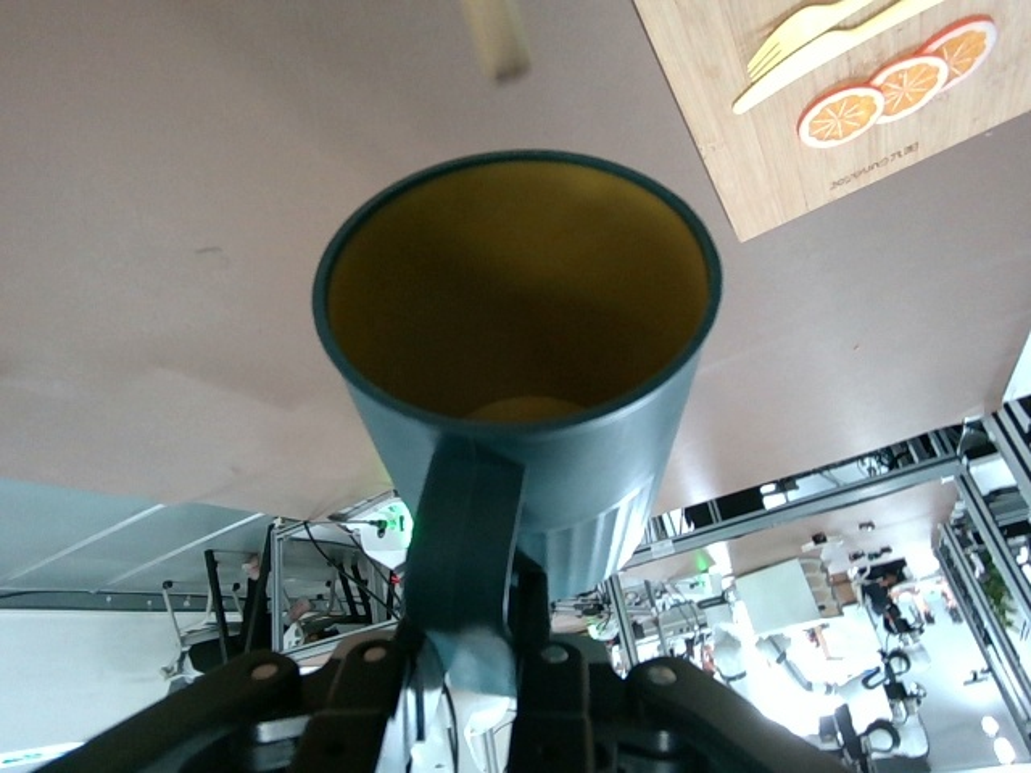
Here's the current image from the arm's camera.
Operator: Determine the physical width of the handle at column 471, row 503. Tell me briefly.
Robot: Close to 0.019 m.
